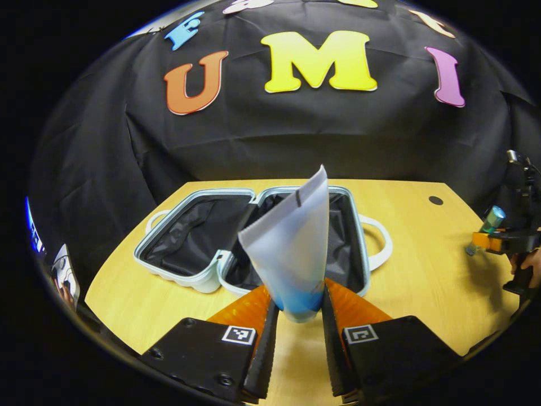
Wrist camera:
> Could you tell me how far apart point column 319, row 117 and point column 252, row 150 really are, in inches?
10.1 inches.
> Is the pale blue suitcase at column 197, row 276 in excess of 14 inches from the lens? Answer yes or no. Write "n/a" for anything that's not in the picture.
No.
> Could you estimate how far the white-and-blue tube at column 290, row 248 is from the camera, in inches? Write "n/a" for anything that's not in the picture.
2.7 inches.
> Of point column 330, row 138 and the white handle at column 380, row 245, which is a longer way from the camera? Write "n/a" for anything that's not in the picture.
Point column 330, row 138.
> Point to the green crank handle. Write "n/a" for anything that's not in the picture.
n/a
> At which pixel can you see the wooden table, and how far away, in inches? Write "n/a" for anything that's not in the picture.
column 422, row 270, 9.0 inches
